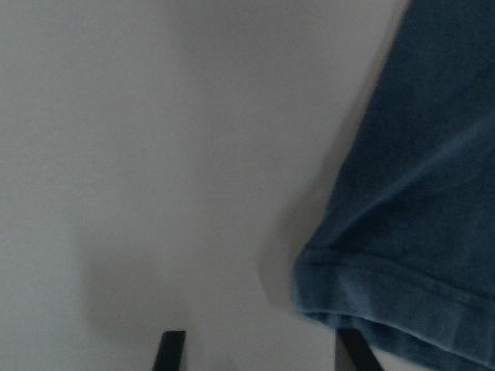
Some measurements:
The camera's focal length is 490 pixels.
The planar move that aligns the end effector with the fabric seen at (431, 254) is 6.9 cm right and 2.3 cm up.
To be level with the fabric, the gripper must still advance 3.4 cm.
